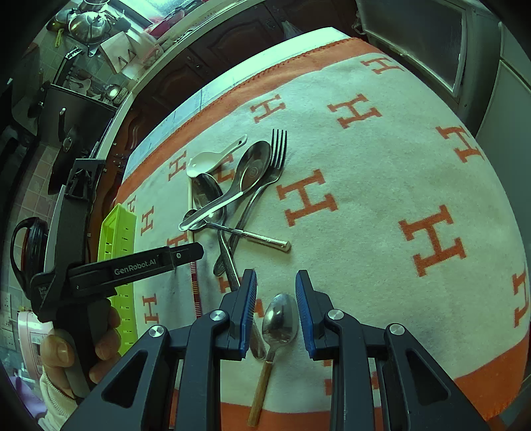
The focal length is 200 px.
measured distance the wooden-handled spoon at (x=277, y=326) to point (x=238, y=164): 0.169m
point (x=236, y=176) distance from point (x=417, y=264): 0.193m
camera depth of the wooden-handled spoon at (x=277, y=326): 0.143m
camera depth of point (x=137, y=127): 0.671m
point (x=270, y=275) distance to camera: 0.173m
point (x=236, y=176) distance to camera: 0.216m
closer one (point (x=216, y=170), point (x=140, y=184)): point (x=216, y=170)
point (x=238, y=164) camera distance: 0.216m
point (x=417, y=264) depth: 0.120m
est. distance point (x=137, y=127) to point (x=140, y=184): 0.566m
